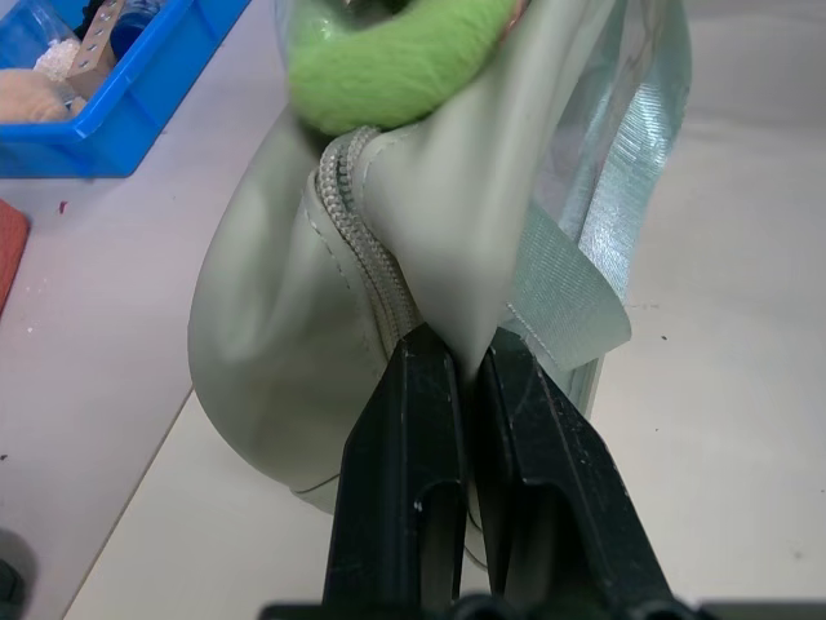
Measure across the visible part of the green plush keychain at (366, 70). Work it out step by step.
True size: about 3.8 cm
Opposite edges: (289, 85), (495, 47)
Apparent size = sqrt((495 - 289)^2 + (85 - 47)^2) = 209 px
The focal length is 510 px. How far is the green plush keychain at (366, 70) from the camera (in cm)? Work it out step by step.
Distance = focal length * true size / apparent size = 510 * 3.8 / 209 = 9.3 cm
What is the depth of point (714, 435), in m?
0.205
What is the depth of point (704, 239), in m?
0.245
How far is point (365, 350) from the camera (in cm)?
9.9
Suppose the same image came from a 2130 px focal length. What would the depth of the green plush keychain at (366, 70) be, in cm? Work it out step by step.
Distance = focal length * true size / apparent size = 2130 * 3.8 / 209 = 38.7 cm
